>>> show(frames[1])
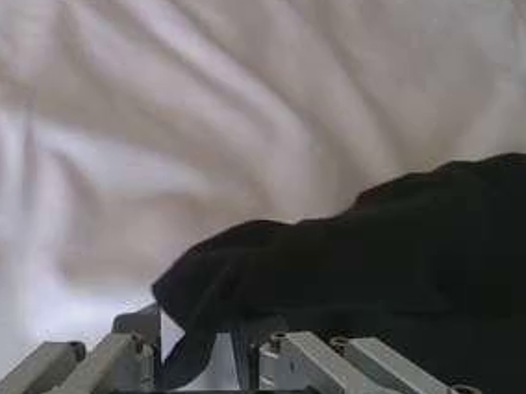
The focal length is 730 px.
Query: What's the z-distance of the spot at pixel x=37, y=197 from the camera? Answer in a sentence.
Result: The camera is separated from the spot at pixel x=37, y=197 by 293 mm.
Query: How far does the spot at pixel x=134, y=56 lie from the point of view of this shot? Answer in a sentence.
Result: The spot at pixel x=134, y=56 lies at roughly 402 mm from the camera.
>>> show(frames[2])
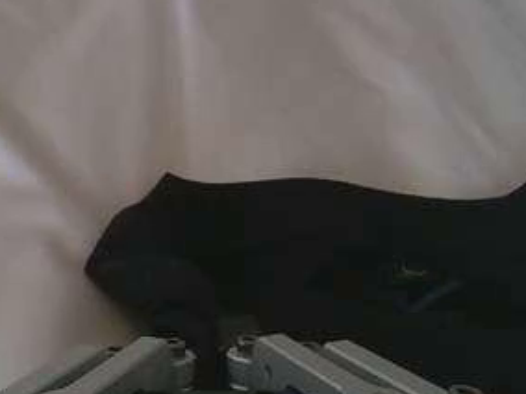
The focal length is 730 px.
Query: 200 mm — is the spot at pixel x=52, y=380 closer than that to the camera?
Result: Yes
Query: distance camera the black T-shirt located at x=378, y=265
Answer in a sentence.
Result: The z-distance from the camera to the black T-shirt located at x=378, y=265 is 260 mm.
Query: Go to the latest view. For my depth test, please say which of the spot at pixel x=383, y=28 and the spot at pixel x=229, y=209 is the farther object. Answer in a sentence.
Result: Of the pair the spot at pixel x=383, y=28 and the spot at pixel x=229, y=209, the one farther out is the spot at pixel x=383, y=28.
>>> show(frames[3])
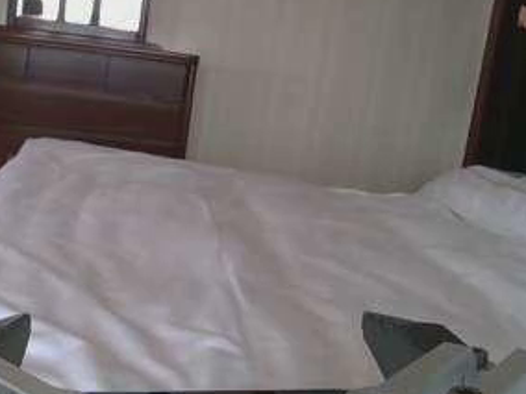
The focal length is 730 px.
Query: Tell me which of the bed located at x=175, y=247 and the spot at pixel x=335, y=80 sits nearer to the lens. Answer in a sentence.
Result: Depth-wise, of the bed located at x=175, y=247 and the spot at pixel x=335, y=80, the nearer is the bed located at x=175, y=247.
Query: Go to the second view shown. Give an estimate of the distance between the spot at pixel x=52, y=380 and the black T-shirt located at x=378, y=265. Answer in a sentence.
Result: The estimated distance from the black T-shirt located at x=378, y=265 to the spot at pixel x=52, y=380 is 144 mm.
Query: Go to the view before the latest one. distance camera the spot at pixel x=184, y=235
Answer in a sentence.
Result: The distance between the camera and the spot at pixel x=184, y=235 comes out to 229 mm.
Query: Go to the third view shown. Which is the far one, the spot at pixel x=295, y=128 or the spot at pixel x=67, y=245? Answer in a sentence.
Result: Between the spot at pixel x=295, y=128 and the spot at pixel x=67, y=245, the greater distance from the camera belongs to the spot at pixel x=295, y=128.
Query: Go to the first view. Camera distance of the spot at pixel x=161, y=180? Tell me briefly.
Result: The spot at pixel x=161, y=180 sits 329 mm from the camera.
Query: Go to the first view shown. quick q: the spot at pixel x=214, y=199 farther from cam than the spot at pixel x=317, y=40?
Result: No
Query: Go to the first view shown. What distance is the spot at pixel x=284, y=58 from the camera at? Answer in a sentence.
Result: From the look of it, the spot at pixel x=284, y=58 is 465 mm from the camera.
